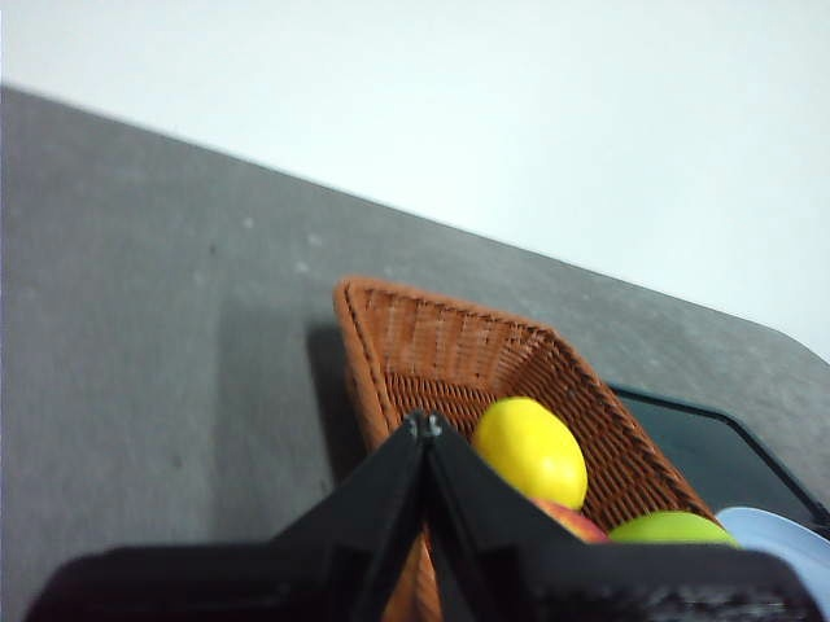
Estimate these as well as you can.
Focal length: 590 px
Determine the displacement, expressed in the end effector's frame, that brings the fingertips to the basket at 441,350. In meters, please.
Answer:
The fingertips will meet the basket at 441,350 after a gripper-frame move of 0.012 meters to the right, 0.106 meters down and 0.280 meters forward.
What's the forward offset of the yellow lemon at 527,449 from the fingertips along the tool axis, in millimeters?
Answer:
Still 153 millimeters.
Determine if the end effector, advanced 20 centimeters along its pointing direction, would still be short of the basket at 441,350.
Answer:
yes
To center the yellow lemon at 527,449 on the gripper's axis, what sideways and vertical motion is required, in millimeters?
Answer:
It's 54 millimeters to the right and 106 millimeters down.
